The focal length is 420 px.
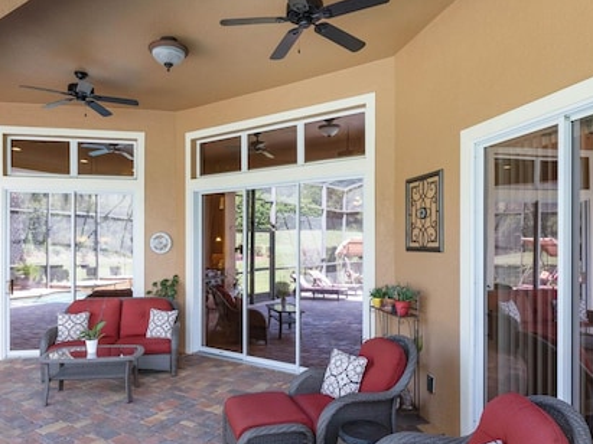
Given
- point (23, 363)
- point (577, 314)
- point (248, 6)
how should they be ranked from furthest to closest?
point (23, 363)
point (248, 6)
point (577, 314)

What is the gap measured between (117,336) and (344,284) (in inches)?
116

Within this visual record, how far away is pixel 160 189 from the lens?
20.5ft

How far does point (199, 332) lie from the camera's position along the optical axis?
20.4ft

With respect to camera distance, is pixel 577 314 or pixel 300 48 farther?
pixel 300 48

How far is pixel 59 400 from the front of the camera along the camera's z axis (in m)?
4.14

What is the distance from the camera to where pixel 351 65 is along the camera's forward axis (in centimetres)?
486

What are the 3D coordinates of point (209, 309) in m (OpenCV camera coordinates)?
(-1.31, 1.31, 6.23)

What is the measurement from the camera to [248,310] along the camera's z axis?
585 centimetres

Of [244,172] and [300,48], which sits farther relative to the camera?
[244,172]

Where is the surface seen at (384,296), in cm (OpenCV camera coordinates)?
(83, 72, 415)

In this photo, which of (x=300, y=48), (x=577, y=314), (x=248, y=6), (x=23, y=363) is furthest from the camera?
(x=23, y=363)

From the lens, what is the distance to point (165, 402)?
4.16 meters

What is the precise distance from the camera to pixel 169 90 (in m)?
5.43

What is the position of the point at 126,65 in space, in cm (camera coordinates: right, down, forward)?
(-190, -173, 464)

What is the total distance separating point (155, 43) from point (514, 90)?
10.1 feet

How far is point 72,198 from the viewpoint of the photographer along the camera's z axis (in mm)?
6018

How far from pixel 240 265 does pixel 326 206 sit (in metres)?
1.58

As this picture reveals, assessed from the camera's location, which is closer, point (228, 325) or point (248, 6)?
point (248, 6)

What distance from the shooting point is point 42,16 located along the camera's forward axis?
11.6ft

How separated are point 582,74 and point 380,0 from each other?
4.10 feet

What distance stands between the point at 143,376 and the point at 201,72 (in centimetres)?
366

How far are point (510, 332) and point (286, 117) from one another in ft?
11.5
